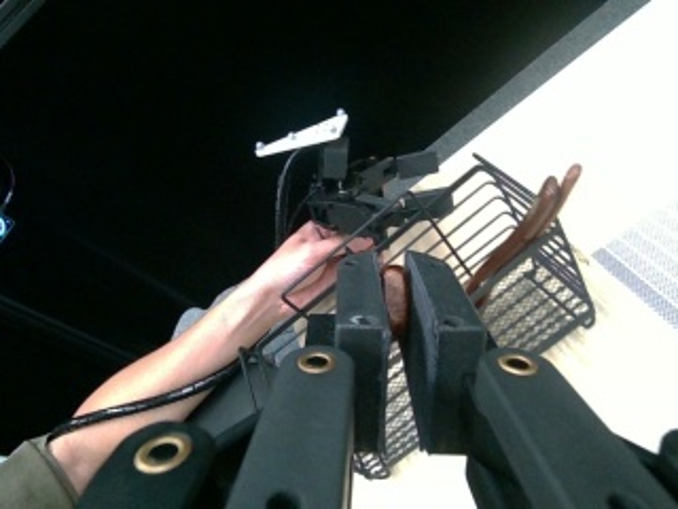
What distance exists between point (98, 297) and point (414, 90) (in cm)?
97.8

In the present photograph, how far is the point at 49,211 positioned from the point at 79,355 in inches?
14.37

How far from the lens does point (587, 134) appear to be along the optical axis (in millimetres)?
422

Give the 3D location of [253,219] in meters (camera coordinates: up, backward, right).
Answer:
(0.098, -1.285, -0.238)

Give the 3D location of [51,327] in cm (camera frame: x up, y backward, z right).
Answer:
(-17.5, -110.4, -68.8)

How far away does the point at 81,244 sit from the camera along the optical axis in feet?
3.917

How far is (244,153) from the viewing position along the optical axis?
1140 mm

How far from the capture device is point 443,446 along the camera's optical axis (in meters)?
0.081

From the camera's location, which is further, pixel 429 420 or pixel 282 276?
pixel 282 276

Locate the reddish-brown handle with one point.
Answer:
[395, 300]

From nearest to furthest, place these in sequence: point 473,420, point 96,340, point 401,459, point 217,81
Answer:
point 473,420, point 401,459, point 217,81, point 96,340

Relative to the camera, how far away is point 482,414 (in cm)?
7.0

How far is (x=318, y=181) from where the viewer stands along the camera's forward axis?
404 millimetres

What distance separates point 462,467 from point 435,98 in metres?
1.011

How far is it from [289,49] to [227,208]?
1.465ft

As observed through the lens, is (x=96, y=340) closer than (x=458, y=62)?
No

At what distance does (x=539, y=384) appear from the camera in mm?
65

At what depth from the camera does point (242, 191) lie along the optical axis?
121.7cm
